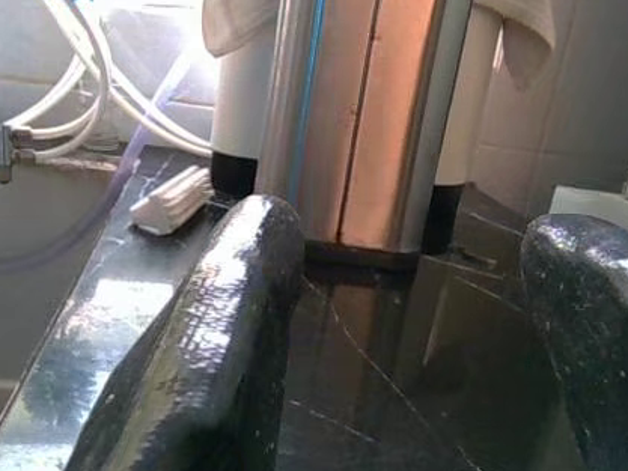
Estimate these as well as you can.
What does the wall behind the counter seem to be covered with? ceramic tiles
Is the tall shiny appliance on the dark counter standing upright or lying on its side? standing upright
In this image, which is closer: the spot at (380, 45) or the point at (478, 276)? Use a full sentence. The nearer to the camera, of the spot at (380, 45) and the point at (478, 276), is the spot at (380, 45).
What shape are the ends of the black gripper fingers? The ends of the fingers are rounded.
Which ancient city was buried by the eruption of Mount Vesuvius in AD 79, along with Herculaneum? Pompeii
